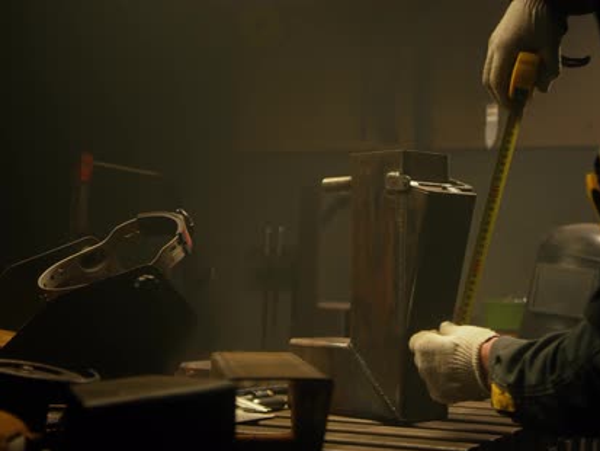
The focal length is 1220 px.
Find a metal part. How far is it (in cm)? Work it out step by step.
Position in the image: (395, 281)
Opposite edges: (369, 418), (422, 153)
Apparent size = sqrt((422 - 369)^2 + (418 - 153)^2) = 270 px
Actual size ≈ 34.7 cm
Depth = focal length * actual size / apparent size = 1220 * 34.7 / 270 = 156.8 cm
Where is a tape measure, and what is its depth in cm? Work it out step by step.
Position in the image: (499, 178)
Opposite edges: (461, 323), (530, 53)
Apparent size = sqrt((530 - 461)^2 + (323 - 53)^2) = 279 px
Actual size ≈ 35.7 cm
Depth = focal length * actual size / apparent size = 1220 * 35.7 / 279 = 156.1 cm
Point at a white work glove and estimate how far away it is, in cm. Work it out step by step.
Position in the image: (452, 361)
Opposite edges: (440, 325), (467, 399)
Apparent size = sqrt((467 - 440)^2 + (399 - 325)^2) = 79 px
Actual size ≈ 9.3 cm
Depth = focal length * actual size / apparent size = 1220 * 9.3 / 79 = 143.6 cm
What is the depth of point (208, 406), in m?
1.15
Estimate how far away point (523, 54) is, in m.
1.56
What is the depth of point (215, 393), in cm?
115.7
